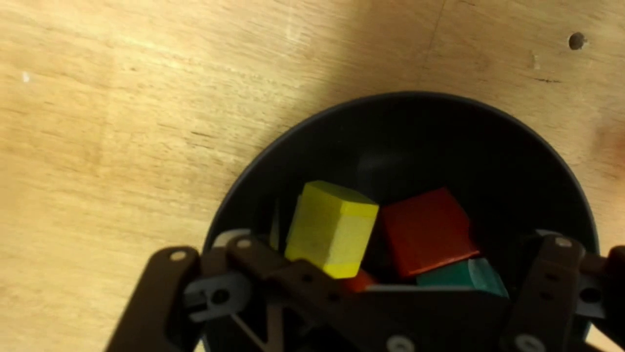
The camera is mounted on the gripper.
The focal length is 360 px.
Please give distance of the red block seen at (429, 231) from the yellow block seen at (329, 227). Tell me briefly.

Straight line: 5.8 cm.

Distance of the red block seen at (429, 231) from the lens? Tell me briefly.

Around 18.6 cm.

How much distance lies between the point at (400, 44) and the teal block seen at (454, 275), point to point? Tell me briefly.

Somewhere around 12.4 cm.

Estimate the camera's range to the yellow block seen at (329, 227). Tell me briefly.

It's 16.3 cm away.

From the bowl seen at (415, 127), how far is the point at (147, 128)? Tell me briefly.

It comes to 14.1 cm.

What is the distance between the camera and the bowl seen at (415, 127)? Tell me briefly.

Looks like 17.2 cm.

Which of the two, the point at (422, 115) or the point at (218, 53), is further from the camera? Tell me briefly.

The point at (218, 53) is more distant.

